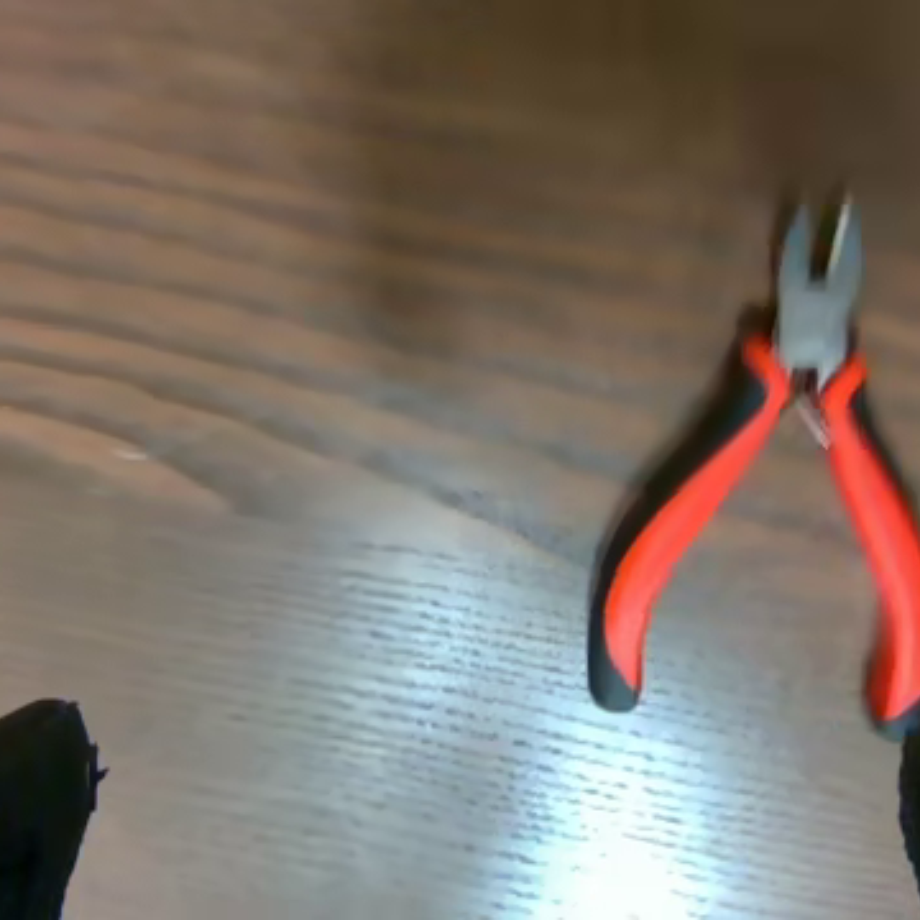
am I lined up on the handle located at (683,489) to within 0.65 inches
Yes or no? no
